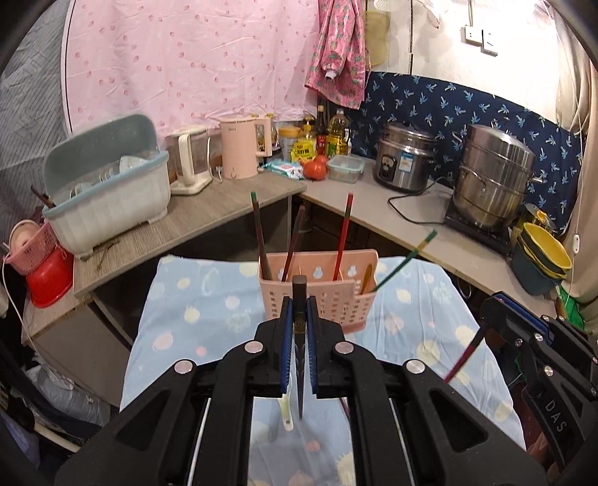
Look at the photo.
Q: Give me the depth of pixel x=282, y=58. Reply in plain English.
A: The depth is 862 mm.
Q: What's the depth to pixel x=132, y=273? Reply in plain English.
A: Roughly 686 mm.
Q: So which is further, pixel x=421, y=230 or pixel x=207, y=262? Reply in plain English.
A: Farther: pixel x=421, y=230
Q: I'd like the distance from the camera to pixel x=461, y=340. Reply in plain English.
A: 352 mm, roughly.
Q: So how far away from us is pixel x=463, y=83 in this picture? Reply in plain English.
A: 694 mm or so.
Q: Depth to pixel x=133, y=120, please. Reply in plain English.
A: Approximately 477 mm.
Q: How far from pixel x=461, y=340 is pixel x=463, y=83? Reply in plain English.
A: ~1132 mm
Q: How far do you reckon pixel x=133, y=120 is from pixel x=207, y=262? Reply in plain English.
A: Straight line: 494 mm.
